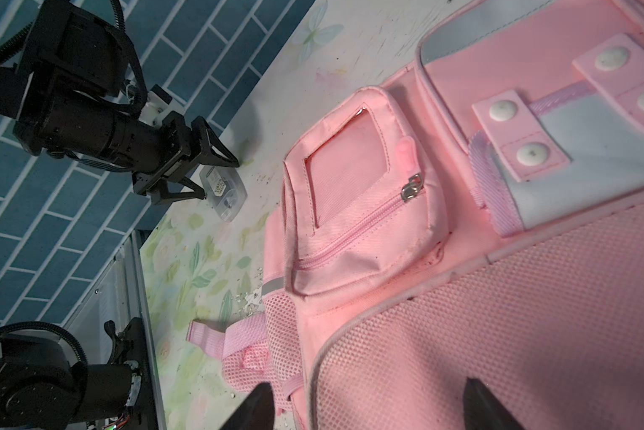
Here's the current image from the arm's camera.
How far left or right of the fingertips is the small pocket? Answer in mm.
4 mm to the right
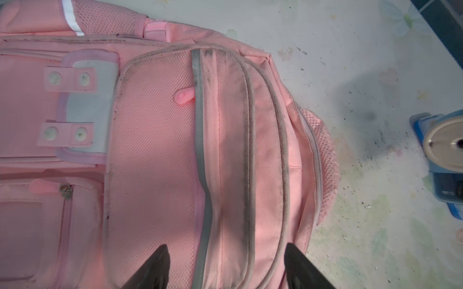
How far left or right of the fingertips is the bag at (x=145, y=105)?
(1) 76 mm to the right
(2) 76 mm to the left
2
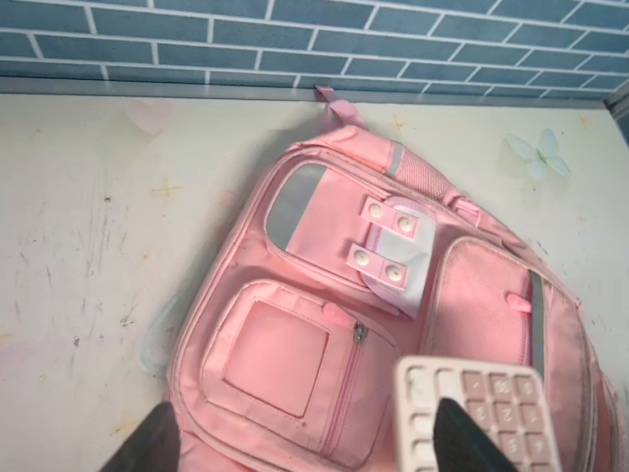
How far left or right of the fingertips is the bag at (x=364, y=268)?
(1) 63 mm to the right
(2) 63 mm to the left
1
